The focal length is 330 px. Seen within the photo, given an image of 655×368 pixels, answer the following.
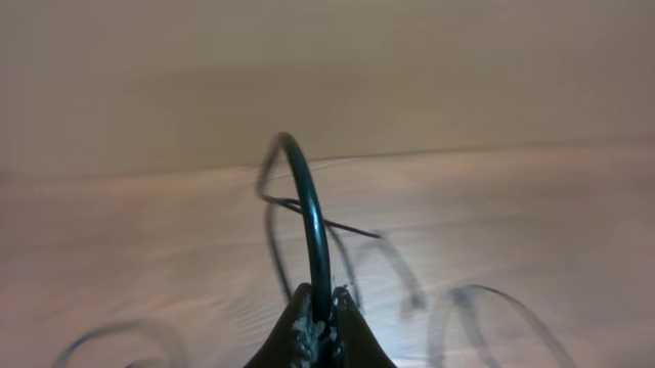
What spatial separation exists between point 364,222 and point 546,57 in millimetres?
401

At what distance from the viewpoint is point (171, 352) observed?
504 millimetres

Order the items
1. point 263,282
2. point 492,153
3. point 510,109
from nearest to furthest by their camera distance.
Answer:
1. point 263,282
2. point 510,109
3. point 492,153

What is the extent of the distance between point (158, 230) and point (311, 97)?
0.368 metres

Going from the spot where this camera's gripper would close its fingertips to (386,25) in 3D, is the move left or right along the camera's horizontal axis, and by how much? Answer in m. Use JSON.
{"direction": "right", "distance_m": 0.078}

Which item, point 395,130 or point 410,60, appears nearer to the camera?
point 410,60

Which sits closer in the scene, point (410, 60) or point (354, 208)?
point (410, 60)

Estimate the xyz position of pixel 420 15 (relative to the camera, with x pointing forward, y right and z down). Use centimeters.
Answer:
(43.7, 12.1, -22.4)

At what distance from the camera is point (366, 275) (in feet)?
1.888

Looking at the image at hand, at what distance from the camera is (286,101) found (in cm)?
54.5

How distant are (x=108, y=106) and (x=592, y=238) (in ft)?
2.888

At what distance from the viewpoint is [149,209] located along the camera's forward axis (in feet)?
2.051

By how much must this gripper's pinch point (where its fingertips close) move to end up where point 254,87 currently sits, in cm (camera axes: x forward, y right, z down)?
(41.8, -11.4, -18.4)

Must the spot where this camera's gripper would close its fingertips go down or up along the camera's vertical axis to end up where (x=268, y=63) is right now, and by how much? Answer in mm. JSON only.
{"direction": "up", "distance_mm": 208}

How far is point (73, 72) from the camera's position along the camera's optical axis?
45.4cm

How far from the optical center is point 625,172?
2.321 feet

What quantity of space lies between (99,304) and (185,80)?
1.272ft

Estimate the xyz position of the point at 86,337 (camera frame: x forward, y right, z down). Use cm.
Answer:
(51.0, -37.6, 23.8)

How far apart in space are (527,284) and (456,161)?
0.890 feet

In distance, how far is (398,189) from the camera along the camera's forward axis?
66.5 cm

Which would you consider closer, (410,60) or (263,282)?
(410,60)

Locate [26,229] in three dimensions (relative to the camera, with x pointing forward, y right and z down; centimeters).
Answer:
(59.6, -54.8, 8.1)

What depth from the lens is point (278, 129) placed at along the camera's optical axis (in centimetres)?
60.2

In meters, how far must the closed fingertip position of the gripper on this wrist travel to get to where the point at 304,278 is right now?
0.492

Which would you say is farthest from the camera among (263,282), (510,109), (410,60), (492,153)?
(492,153)

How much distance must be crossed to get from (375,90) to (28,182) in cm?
69.0

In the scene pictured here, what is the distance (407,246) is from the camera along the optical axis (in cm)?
60.5
